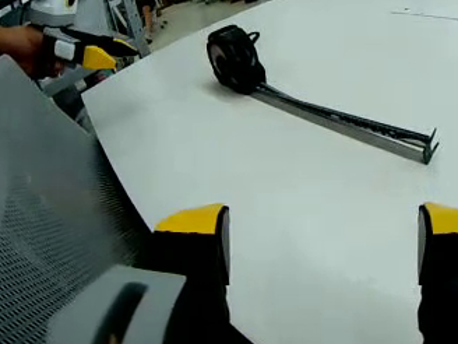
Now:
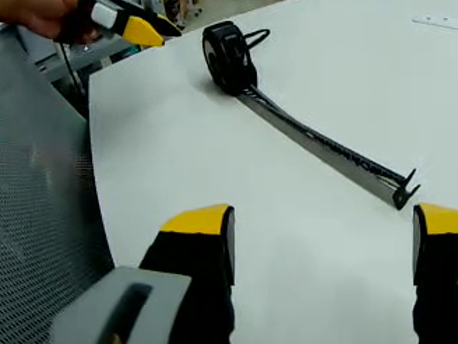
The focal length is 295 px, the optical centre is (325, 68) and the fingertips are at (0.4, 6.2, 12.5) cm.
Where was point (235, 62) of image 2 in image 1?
[245, 62]
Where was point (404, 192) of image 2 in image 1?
[429, 149]
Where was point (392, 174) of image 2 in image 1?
[418, 135]
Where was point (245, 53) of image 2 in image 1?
[253, 53]
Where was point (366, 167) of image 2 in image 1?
[393, 134]
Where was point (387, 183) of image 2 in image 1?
[412, 145]
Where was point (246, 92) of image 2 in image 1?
[258, 90]
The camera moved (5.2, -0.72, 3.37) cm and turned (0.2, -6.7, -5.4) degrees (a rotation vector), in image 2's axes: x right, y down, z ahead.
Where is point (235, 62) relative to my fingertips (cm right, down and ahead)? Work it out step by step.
Same point in image 1: (245, 62)
Lens distortion: small
Corrected for the turn = (245, 62) rotated by (-0.2, 6.7, 5.4) degrees = (282, 57)
Shift in x = 282 - 235 = 47 px
Pixels from centre = 282 - 325 = -43 px
Depth = (focal length * move right - pixels from centre * move ahead) / shift = (295 * 5.2 - (-43) * 3.37) / 47 = (1534 - (-144.91)) / 47 = 1678.91 / 47 = 35.7 cm
Right of the camera ≈ -11.4 cm
Down from the camera ≈ -0.8 cm
From the fingertips = (right, down, depth) - fingertips = (-11.4, -0.8, 35.7) - (0.4, 6.2, 12.5) = (-11.8, -7.0, 23.2) cm
Between the fingers? no
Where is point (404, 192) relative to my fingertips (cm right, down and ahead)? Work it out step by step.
Same point in image 1: (429, 149)
Lens distortion: large, but it mostly cancels out here
Corrected for the turn = (429, 149) rotated by (-0.2, 6.7, 5.4) degrees = (461, 166)
Shift in x = 461 - 404 = 57 px
Pixels from centre = 461 - 325 = 136 px
Depth = (focal length * move right - pixels from centre * move ahead) / shift = (295 * 5.2 - 136 * 3.37) / 57 = (1534 - 458.32) / 57 = 1075.68 / 57 = 18.9 cm
Right of the camera ≈ 5.5 cm
Down from the camera ≈ 8.7 cm
From the fingertips = (right, down, depth) - fingertips = (5.5, 8.7, 18.9) - (0.4, 6.2, 12.5) = (5.1, 2.5, 6.4) cm
Between the fingers? no
